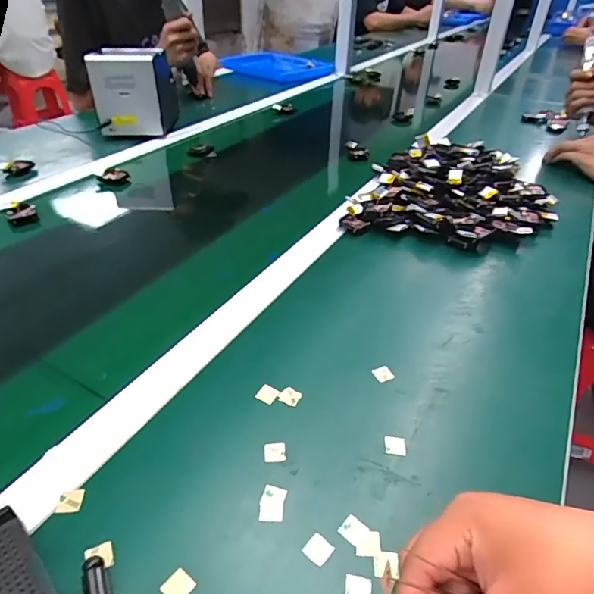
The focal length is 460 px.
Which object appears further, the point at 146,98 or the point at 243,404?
the point at 146,98

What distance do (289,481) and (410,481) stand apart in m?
0.089

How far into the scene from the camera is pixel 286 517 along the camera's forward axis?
0.308 metres

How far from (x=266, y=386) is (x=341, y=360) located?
7.9 cm

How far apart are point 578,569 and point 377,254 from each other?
1.371 ft

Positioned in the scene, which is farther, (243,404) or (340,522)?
(243,404)

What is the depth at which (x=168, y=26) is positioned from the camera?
1043 millimetres

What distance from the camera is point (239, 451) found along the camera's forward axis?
34.9 cm

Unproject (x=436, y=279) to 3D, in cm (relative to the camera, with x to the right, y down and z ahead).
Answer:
(16.7, -2.0, 54.8)

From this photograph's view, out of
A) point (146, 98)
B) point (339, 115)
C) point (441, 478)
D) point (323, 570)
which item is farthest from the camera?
point (339, 115)

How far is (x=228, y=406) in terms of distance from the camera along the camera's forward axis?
0.382 metres

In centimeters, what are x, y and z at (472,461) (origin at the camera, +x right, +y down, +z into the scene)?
(13.4, 12.6, 35.0)

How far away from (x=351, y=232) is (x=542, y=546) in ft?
1.477

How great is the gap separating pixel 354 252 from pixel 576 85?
68.0 centimetres

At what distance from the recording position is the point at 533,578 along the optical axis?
8.49 inches

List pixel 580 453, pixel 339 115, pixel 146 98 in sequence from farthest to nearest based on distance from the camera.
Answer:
1. pixel 339 115
2. pixel 580 453
3. pixel 146 98

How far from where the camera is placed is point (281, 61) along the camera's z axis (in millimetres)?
1603

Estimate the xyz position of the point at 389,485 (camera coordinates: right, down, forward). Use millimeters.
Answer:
(67, 137, 331)

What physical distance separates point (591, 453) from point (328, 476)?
1.045 m

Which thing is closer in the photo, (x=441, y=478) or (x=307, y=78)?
(x=441, y=478)

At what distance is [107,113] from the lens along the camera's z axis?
0.888 metres

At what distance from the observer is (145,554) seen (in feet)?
0.941

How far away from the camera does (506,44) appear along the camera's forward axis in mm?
2145
